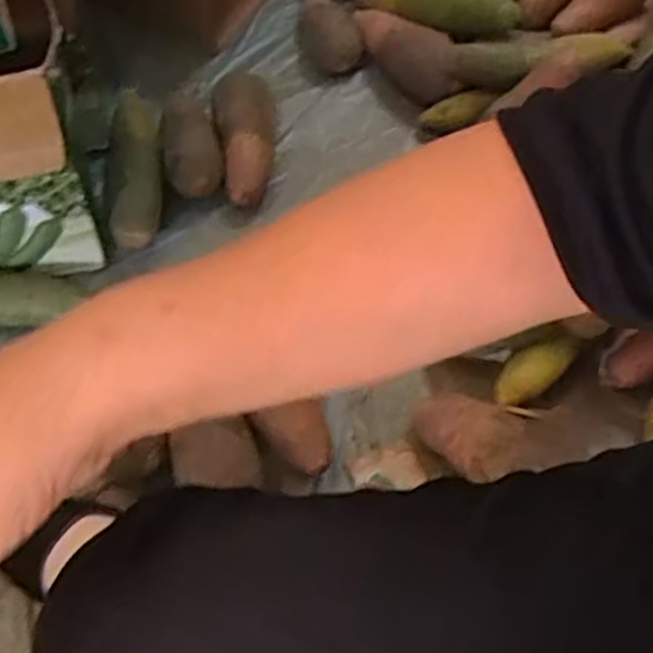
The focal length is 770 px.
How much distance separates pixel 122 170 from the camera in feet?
2.69

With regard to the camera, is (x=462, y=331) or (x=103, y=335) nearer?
(x=103, y=335)

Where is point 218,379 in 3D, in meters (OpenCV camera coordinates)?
(-0.034, 0.017, 0.244)

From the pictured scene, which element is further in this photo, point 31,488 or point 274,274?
point 274,274

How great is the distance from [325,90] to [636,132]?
795 millimetres

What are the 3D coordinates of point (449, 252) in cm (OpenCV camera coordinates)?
(4.0, -2.4, 24.9)

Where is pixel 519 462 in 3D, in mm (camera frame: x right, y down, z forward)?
(166, 116, 657)

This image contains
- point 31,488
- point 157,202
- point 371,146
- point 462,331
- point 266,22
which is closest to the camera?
point 31,488

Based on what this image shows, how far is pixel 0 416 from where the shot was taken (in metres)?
0.21

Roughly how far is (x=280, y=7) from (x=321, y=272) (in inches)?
35.31

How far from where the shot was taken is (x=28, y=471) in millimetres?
215

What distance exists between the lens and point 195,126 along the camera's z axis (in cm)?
87.1

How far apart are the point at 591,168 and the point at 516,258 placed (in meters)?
0.04

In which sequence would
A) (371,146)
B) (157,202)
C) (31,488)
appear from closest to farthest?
(31,488), (157,202), (371,146)

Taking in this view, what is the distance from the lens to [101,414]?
0.728 ft

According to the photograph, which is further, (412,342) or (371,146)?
(371,146)

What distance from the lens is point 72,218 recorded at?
0.76 m

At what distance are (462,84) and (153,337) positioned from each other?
77.9 cm

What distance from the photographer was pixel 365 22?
973mm

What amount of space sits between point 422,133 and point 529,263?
0.72 m

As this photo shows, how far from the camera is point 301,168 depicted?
913 mm

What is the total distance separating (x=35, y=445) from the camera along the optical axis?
214 millimetres

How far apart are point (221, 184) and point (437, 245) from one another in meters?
0.64
